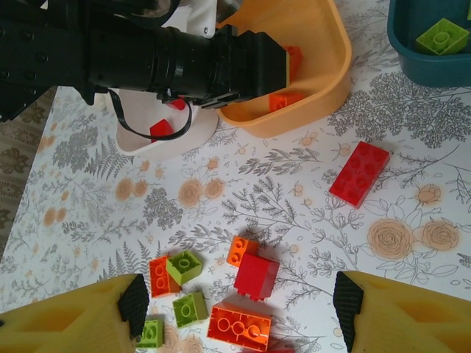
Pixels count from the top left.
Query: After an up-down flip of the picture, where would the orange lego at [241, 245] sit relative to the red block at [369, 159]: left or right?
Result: Left
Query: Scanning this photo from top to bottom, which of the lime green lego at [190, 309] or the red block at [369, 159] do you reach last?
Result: The lime green lego
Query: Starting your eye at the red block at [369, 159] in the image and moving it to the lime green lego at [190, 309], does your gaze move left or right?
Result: Left
